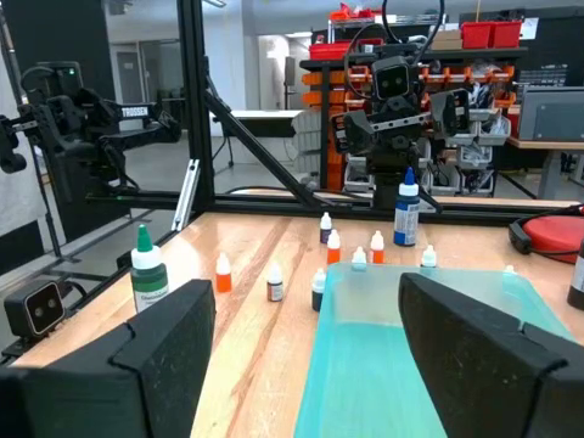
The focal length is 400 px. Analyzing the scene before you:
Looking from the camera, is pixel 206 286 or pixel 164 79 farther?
pixel 164 79

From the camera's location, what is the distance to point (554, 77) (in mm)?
3438

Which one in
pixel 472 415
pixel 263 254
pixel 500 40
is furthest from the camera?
pixel 500 40

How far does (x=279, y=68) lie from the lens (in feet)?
14.707

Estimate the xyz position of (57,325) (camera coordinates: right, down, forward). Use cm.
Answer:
(-25.4, 11.6, 41.1)

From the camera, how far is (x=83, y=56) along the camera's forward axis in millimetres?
2542

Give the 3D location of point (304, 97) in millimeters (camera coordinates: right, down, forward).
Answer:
(74, -733, 2404)

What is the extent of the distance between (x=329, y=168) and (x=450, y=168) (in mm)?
672

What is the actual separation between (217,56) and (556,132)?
11.780ft

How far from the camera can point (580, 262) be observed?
445mm

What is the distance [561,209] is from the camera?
0.692 m

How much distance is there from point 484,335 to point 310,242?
561 millimetres

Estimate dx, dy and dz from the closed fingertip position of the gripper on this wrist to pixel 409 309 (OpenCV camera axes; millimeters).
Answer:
(26, 4, -8)

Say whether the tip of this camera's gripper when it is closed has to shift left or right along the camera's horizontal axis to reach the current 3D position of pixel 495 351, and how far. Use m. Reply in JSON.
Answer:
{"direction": "right", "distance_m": 0.031}

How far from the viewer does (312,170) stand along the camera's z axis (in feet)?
8.246

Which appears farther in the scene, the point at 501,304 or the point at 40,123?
the point at 40,123

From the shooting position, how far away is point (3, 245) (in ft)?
7.077

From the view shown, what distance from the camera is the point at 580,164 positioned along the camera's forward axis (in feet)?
10.321

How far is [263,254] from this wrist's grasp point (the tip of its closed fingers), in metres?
0.487

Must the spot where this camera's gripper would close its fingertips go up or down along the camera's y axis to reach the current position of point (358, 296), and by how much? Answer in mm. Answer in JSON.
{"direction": "down", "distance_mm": 60}

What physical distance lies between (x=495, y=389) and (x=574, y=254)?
589 millimetres

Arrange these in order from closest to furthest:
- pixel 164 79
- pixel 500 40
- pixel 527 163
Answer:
pixel 500 40 < pixel 527 163 < pixel 164 79

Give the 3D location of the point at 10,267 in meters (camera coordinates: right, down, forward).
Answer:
(-1.662, 0.284, 2.214)

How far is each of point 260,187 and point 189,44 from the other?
33.3 centimetres

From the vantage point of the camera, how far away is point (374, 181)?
2.371ft

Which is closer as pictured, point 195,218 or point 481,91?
point 195,218

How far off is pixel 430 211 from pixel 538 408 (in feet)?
2.295
